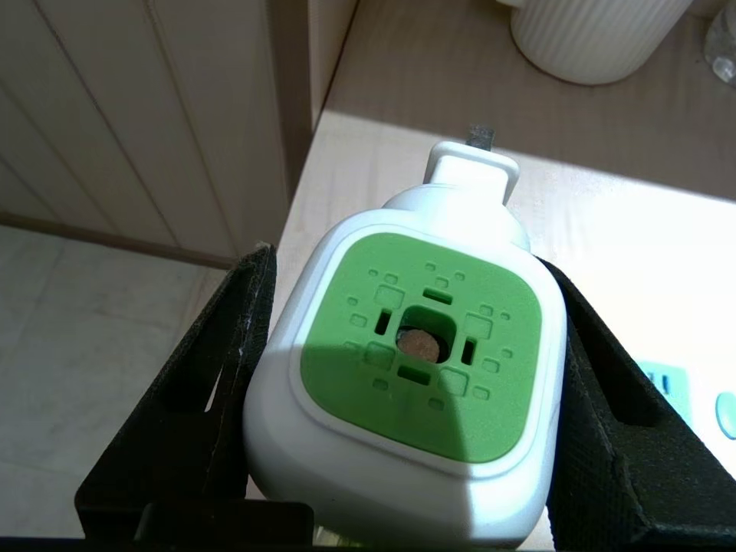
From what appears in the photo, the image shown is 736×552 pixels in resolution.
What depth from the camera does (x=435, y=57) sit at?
31.9cm

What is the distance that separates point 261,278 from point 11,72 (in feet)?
2.436

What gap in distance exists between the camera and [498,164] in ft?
0.347

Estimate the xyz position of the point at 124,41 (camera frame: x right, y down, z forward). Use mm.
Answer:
(-270, -261, 549)

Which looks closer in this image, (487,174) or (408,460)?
(408,460)

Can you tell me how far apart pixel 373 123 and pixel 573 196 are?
12.0 cm

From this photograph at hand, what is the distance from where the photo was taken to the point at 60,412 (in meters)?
0.961

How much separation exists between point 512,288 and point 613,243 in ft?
0.710

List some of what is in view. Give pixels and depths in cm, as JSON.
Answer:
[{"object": "table", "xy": [625, 229], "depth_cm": 27.5}, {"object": "strip", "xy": [708, 414], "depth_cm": 20.5}]

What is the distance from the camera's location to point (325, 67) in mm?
276

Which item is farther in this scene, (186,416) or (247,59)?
(247,59)

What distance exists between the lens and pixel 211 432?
70 millimetres

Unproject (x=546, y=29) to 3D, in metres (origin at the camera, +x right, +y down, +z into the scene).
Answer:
(0.105, -0.144, 0.297)

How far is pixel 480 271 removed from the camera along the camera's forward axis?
8.4 centimetres

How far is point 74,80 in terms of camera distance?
62.4 cm

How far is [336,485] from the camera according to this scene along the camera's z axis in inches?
2.68

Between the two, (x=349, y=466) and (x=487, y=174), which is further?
(x=487, y=174)

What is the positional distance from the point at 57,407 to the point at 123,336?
18.3 centimetres
